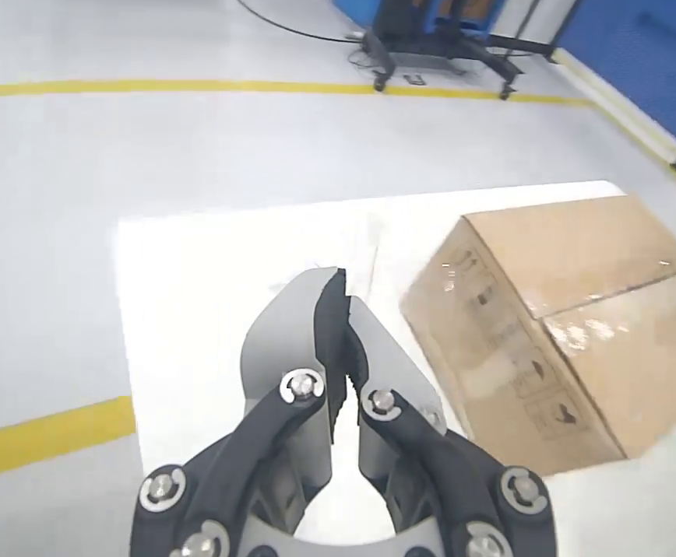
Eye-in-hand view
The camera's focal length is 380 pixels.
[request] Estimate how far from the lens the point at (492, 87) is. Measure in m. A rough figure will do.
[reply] around 2.63 m
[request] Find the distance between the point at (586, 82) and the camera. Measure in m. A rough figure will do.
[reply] around 3.04 m
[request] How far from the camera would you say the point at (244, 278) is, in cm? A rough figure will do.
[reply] around 45 cm
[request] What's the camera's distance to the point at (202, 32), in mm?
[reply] around 2179 mm
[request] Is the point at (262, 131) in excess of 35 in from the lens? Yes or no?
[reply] yes
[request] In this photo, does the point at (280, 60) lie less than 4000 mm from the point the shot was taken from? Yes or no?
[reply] yes
